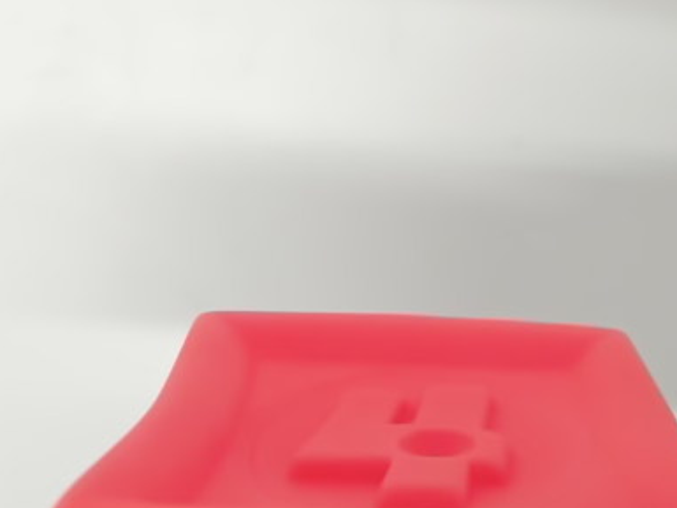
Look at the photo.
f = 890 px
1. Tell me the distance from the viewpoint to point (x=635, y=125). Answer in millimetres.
Point (x=635, y=125) appears at a camera distance of 191 millimetres.
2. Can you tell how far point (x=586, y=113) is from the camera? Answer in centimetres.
Relative to the camera, point (x=586, y=113) sits at a depth of 19.2 centimetres.
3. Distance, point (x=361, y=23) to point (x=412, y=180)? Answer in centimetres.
The Euclidean distance from point (x=361, y=23) to point (x=412, y=180) measures 3.4 centimetres.
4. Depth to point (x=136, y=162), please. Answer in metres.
The camera sees point (x=136, y=162) at a depth of 0.205 metres.
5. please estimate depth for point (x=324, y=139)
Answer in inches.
Point (x=324, y=139) is at a depth of 7.9 inches.
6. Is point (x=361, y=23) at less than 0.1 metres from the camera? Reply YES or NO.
NO.
